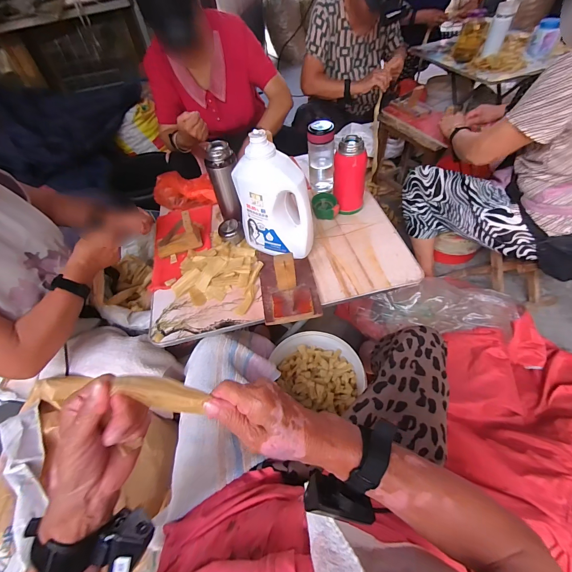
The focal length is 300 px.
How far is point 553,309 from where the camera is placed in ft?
3.678

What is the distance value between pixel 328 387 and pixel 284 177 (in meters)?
0.564

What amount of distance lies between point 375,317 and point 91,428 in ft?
3.067

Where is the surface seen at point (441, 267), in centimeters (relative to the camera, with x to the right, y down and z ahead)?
(65.8, -8.0, 127.2)

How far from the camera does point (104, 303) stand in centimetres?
76.6

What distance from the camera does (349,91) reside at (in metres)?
1.279

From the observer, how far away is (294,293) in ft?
2.045

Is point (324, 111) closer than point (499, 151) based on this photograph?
No

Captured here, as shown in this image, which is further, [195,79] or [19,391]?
[195,79]

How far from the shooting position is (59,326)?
1.962 ft

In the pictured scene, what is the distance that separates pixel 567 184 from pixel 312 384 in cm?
80.6

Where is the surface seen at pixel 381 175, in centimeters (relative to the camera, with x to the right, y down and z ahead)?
(47.4, -54.9, 149.2)

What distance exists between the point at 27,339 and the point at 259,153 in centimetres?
55.0

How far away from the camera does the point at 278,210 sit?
0.612 metres

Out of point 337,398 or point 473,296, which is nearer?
point 337,398

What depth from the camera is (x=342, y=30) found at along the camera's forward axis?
127.4cm

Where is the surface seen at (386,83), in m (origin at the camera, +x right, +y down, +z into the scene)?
(0.412, -0.825, 1.230)

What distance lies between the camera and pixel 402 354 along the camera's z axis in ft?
1.886

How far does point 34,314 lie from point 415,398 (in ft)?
2.346

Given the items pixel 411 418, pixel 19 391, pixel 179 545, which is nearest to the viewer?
pixel 179 545

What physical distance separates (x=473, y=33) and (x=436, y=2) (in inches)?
25.42

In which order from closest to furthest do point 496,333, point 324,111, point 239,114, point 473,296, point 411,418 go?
point 411,418 < point 496,333 < point 473,296 < point 239,114 < point 324,111

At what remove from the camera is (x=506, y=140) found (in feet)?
2.445
